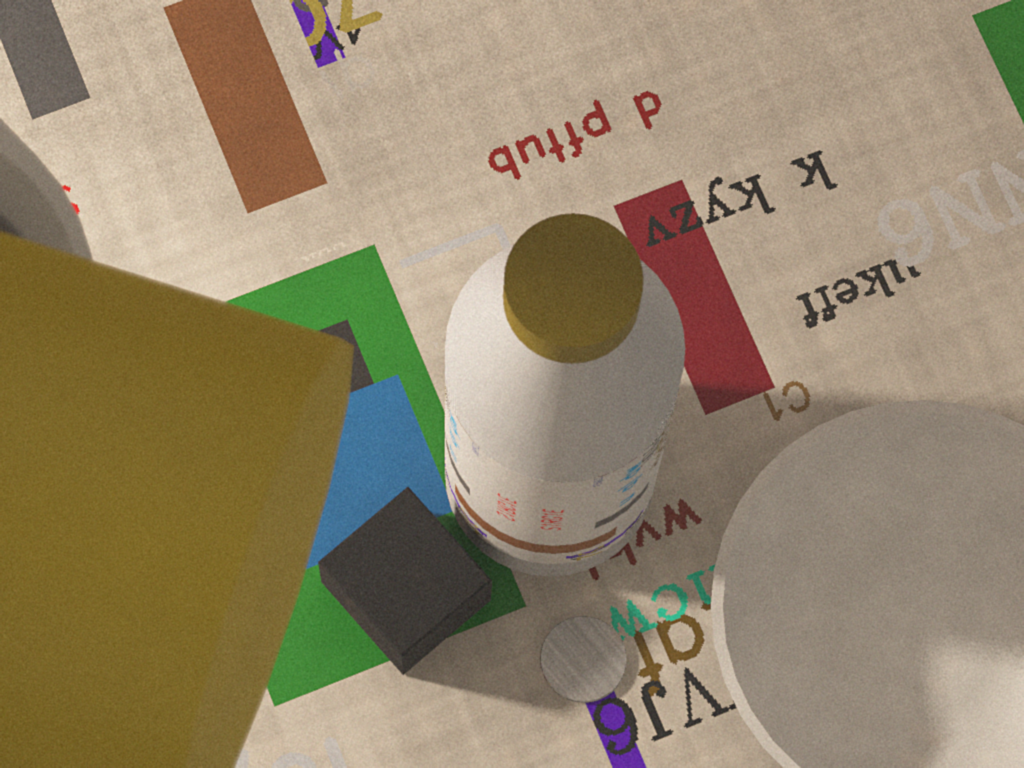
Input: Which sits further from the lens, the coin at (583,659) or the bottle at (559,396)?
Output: Looks like the coin.
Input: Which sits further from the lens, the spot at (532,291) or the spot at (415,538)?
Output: Looks like the spot at (415,538).
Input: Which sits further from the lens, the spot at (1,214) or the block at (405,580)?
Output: Looks like the block at (405,580).
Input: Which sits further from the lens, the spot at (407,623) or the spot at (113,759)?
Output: Looks like the spot at (407,623).
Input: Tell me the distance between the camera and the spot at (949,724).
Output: Roughly 0.859 metres.
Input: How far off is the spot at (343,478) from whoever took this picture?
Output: The camera is 0.878 metres from the spot at (343,478).
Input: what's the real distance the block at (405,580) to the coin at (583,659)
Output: 0.054 metres
